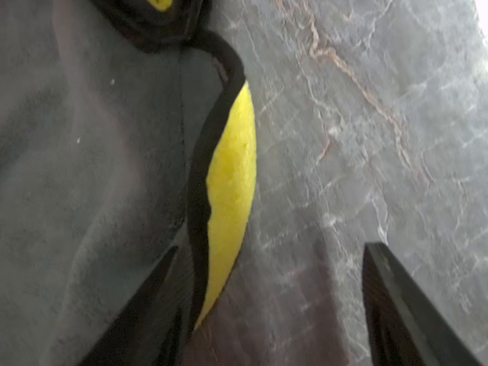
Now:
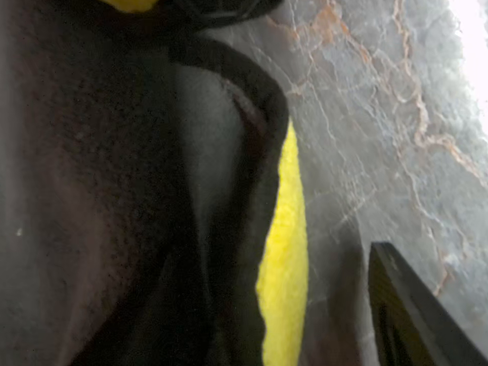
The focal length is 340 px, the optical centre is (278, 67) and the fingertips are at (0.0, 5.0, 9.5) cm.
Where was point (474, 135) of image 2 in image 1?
[348, 47]
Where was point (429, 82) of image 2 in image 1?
[319, 14]
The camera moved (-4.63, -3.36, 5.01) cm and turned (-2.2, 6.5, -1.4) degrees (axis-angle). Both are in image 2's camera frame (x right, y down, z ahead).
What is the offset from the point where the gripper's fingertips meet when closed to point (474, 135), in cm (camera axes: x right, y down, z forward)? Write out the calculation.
Match in image 1: (348, 47)
Lens distortion: small
Corrected for the turn = (348, 47) rotated by (2.2, -6.5, 1.4) degrees = (309, 36)
Shift in x = 309 - 474 = -165 px
Pixels from centre = 309 - 278 = 31 px
Depth = (focal length * move right - pixels from centre * move ahead) / shift = (340 * (-4.63) - 31 * 5.01) / (-165) = (-1574.2 - 155.31) / (-165) = -1729.51 / (-165) = 10.5 cm
Right of the camera ≈ 6.1 cm
Down from the camera ≈ 1.9 cm
Offset = (right, down, depth) - fingertips = (6.1, 1.9, 10.5) - (0.0, 5.0, 9.5) = (6.1, -3.1, 1.0) cm
Would the fingertips close on that exact spot? no
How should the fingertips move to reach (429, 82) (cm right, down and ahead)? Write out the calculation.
Match in image 1: (319, 14)
Lens distortion: small
Corrected for the turn = (319, 14) rotated by (2.2, -6.5, 1.4) degrees = (282, 2)
Shift in x = 282 - 429 = -147 px
Pixels from centre = 282 - 278 = 4 px
Depth = (focal length * move right - pixels from centre * move ahead) / shift = (340 * (-4.63) - 4 * 5.01) / (-147) = (-1574.2 - 20.04) / (-147) = -1594.24 / (-147) = 10.8 cm
Right of the camera = (x - centre x) * depth / focal length = (429 - 278) * 10.8 / 340 = 4.8 cm
Down from the camera = (y - centre y) * depth / focal length = (82 - 67) * 10.8 / 340 = 0.5 cm
Offset = (right, down, depth) - fingertips = (4.8, 0.5, 10.8) - (0.0, 5.0, 9.5) = (4.8, -4.5, 1.3) cm
Would the fingertips close on that exact spot? no
